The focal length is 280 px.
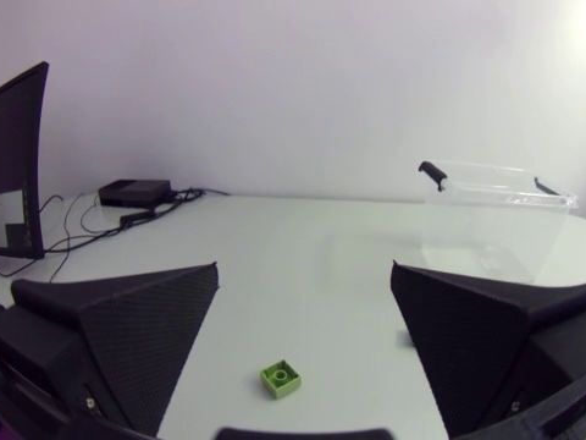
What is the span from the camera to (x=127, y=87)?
2.412 feet

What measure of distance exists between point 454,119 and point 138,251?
87.1cm

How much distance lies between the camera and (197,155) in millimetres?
807

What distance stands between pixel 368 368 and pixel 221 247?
372mm

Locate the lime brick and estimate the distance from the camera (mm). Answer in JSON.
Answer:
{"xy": [281, 379], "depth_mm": 251}

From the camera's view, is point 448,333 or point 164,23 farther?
point 164,23

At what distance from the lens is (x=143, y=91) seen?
2.412ft

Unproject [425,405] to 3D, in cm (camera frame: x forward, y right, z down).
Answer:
(22.1, 13.6, 20.0)

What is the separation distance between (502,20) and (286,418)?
1032 mm

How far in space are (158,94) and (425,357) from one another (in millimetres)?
921

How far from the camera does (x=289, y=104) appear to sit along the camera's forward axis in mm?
708

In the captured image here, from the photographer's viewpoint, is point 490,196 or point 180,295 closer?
point 180,295

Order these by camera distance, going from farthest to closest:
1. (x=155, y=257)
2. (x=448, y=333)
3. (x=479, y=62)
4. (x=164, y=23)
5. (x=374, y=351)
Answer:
(x=164, y=23) → (x=479, y=62) → (x=155, y=257) → (x=374, y=351) → (x=448, y=333)

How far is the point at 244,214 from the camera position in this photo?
701 mm

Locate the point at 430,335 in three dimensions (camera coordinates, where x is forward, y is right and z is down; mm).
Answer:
(73, 42, 36)

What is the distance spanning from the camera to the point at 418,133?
68.8 cm

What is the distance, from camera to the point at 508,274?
0.403m

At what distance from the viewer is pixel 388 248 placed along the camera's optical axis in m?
0.533
